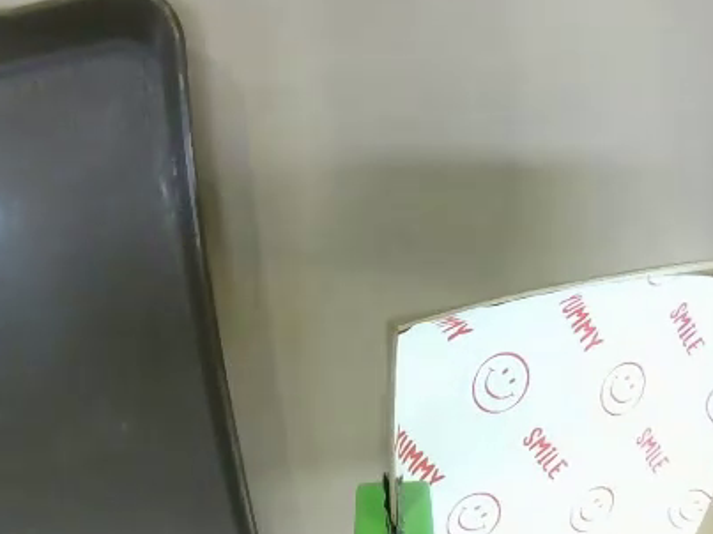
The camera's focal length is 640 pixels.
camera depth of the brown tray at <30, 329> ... 298 mm.
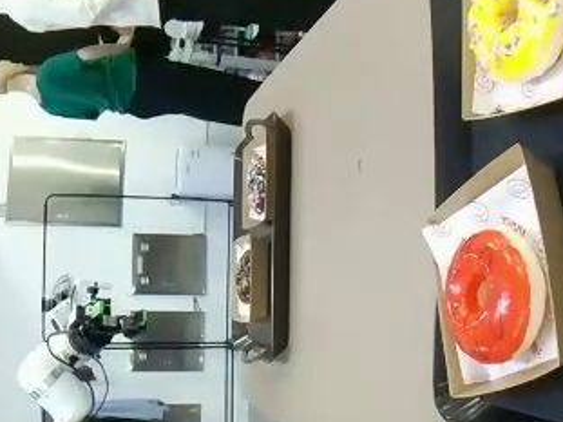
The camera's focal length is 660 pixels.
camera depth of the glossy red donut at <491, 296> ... 413 mm.
